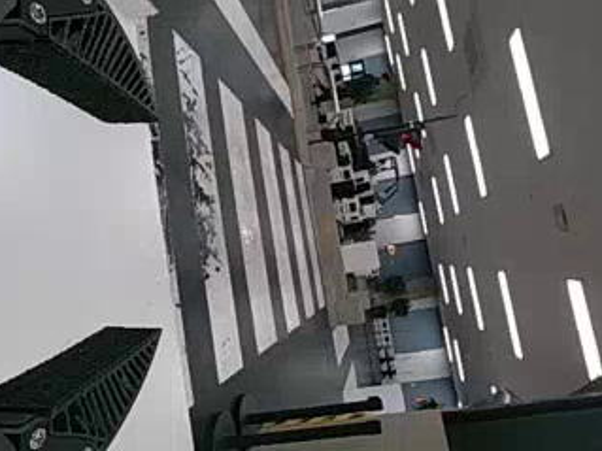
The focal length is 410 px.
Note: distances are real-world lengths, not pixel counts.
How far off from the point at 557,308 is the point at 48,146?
4.855 m

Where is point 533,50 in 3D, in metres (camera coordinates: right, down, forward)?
(2.120, -1.605, 3.685)

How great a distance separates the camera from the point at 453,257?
983.0 cm

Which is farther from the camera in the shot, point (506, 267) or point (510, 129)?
point (506, 267)

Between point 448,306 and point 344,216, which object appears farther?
point 448,306

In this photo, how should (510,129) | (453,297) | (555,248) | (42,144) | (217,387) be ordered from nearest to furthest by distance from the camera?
(42,144) < (217,387) < (555,248) < (510,129) < (453,297)

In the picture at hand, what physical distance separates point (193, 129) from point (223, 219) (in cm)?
65.8

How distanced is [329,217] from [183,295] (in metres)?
5.606

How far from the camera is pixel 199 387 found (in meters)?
2.170

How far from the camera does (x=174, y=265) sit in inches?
84.36

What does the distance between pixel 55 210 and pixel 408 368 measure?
1529.2 cm

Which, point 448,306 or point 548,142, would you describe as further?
point 448,306

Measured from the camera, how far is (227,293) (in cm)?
277.2

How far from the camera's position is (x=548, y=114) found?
142.43 inches

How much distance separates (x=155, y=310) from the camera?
1.911 feet

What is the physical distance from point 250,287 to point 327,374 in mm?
2926

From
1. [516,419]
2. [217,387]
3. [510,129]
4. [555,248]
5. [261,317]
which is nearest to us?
[516,419]

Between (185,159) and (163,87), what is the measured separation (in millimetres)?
430

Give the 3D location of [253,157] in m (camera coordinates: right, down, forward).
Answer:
(-0.458, -0.662, 3.993)

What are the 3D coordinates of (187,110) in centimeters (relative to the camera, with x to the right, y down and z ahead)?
(-73.4, -74.9, 265.9)

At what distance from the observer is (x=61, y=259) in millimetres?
433

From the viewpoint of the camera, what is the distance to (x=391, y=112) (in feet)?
47.722

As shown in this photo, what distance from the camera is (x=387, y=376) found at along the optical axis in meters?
14.417
